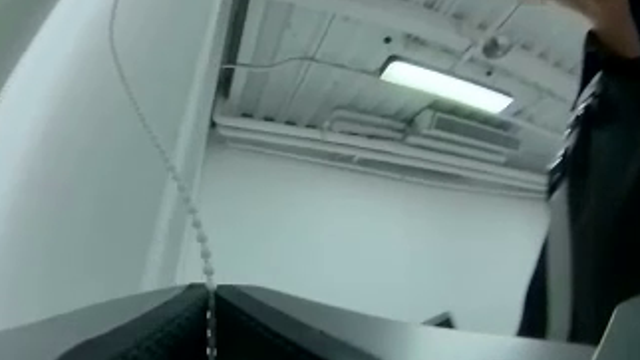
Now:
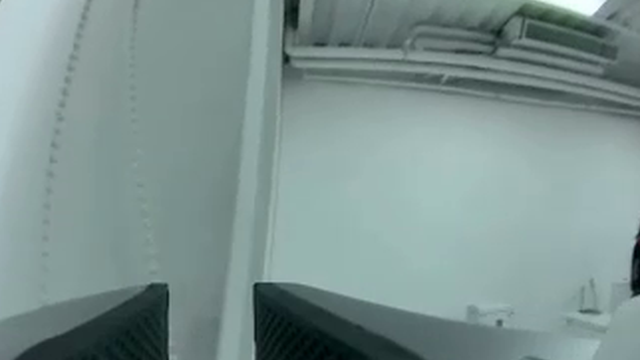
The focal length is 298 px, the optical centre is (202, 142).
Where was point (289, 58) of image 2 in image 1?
[215, 125]
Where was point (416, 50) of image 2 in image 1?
[332, 132]
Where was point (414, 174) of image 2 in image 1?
[320, 243]
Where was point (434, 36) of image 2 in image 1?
[350, 121]
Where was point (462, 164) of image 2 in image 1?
[365, 237]
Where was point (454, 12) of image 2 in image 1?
[371, 101]
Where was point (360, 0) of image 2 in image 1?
[288, 81]
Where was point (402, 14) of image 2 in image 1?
[324, 98]
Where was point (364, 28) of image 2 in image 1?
[289, 106]
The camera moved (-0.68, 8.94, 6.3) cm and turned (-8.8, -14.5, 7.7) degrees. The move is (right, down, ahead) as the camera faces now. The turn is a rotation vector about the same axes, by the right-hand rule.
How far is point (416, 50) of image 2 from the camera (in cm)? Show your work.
Match in image 1: (332, 132)
Lens distortion: too large to triangulate
Depth: about 197.8 cm
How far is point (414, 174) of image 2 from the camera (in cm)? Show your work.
Match in image 1: (320, 243)
Lens distortion: too large to triangulate
Depth: about 215.8 cm
